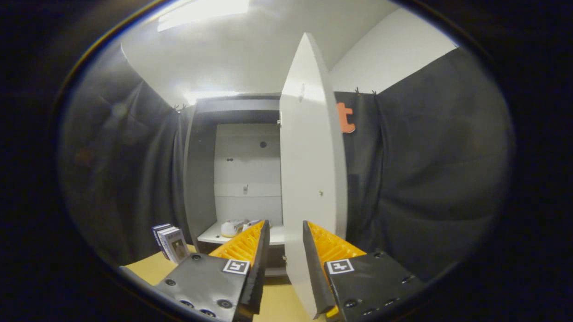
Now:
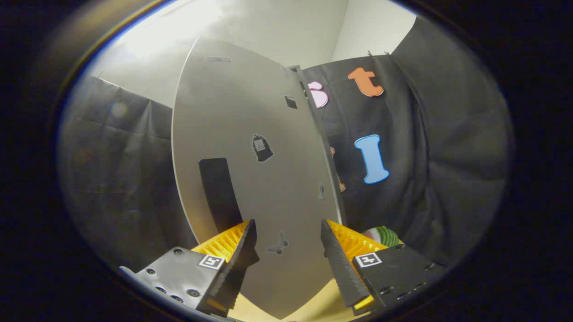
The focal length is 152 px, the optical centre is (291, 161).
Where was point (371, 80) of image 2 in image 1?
[347, 117]
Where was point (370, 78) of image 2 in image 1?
[347, 115]
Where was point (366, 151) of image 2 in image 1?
hidden
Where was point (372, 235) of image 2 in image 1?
hidden
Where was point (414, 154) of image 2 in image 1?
[366, 189]
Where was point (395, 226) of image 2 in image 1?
hidden
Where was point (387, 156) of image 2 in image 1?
hidden
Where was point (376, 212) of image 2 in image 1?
hidden
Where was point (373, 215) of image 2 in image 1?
hidden
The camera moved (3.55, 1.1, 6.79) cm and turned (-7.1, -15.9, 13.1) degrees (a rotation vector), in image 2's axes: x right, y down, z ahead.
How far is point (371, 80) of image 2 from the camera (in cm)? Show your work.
Match in image 1: (347, 117)
Lens distortion: too large to triangulate
Depth ≈ 72.2 cm
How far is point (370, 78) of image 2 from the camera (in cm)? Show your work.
Match in image 1: (347, 115)
Lens distortion: too large to triangulate
Depth ≈ 72.0 cm
